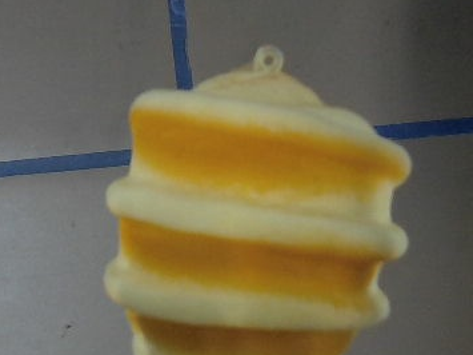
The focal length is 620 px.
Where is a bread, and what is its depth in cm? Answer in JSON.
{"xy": [260, 267], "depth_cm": 11.3}
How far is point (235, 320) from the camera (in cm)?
11.3
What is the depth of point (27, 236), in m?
0.401
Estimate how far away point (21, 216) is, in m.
0.399
